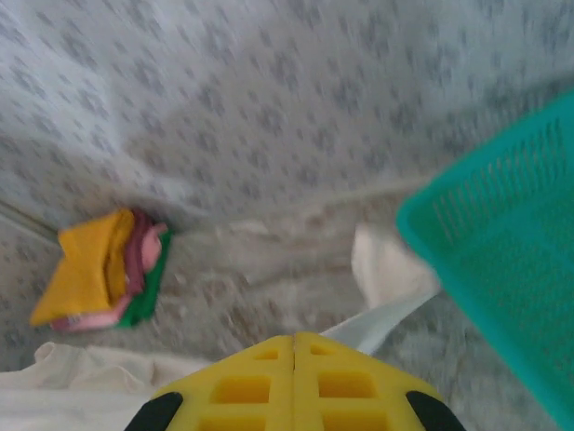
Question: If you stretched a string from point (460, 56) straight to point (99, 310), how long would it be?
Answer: ~26.7 inches

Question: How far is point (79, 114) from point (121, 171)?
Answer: Close to 5.2 inches.

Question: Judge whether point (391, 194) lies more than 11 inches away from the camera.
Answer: Yes.

